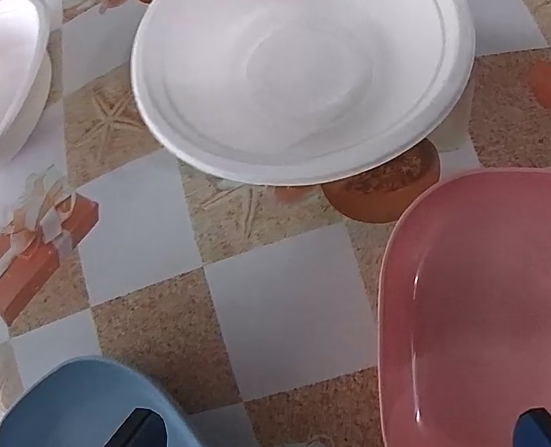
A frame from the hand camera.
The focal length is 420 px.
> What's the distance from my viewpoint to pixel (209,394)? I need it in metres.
It's about 0.167 m away.
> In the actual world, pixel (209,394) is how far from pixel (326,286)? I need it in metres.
Around 0.069 m, point to point.
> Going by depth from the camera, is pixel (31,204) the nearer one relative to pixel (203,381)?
no
